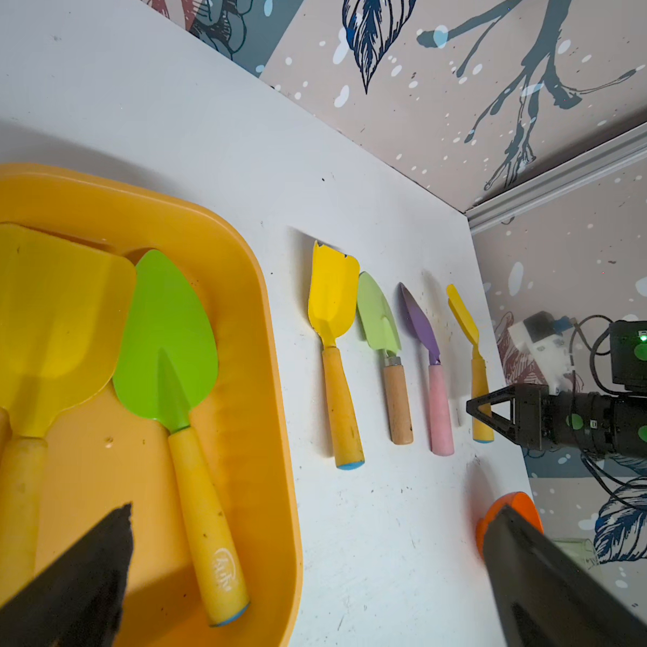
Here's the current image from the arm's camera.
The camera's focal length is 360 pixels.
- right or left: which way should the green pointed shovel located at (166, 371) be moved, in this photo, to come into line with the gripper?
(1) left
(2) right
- 2
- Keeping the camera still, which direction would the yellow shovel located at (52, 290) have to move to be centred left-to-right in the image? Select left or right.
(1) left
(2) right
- 2
